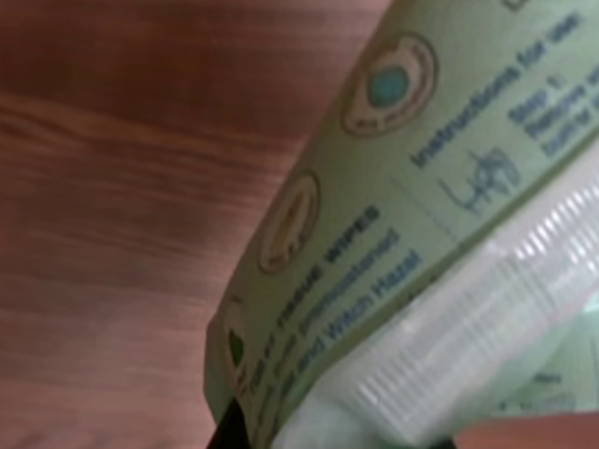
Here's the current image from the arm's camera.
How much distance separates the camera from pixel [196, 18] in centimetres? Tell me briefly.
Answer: Somewhere near 23.1 centimetres.
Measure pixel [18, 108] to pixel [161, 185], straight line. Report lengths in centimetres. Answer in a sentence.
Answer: My estimate is 6.4 centimetres.
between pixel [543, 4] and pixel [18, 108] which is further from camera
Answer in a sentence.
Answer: Pixel [18, 108] sits farther back.
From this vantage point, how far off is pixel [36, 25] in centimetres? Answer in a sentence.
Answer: I'd estimate 22.7 centimetres.
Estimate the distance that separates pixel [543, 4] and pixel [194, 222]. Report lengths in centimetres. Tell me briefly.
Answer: Best guess: 20.8 centimetres.
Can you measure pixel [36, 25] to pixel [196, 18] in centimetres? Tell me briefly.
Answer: Estimated: 6.2 centimetres.
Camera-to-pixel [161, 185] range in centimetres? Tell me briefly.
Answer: Roughly 25.3 centimetres.
